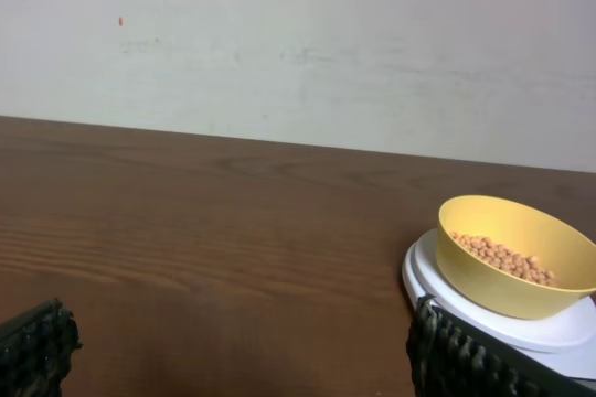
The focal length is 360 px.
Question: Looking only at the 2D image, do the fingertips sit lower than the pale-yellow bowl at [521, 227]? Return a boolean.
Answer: True.

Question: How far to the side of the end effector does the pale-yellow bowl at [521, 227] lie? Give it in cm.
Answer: Something like 25.2cm to the right.

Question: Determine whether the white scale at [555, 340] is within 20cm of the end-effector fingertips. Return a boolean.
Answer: False

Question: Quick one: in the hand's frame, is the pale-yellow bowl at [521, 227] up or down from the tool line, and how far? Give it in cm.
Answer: Move the gripper 9.4cm down.

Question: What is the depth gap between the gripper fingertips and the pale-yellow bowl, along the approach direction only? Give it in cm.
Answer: Around 21.0cm to go.

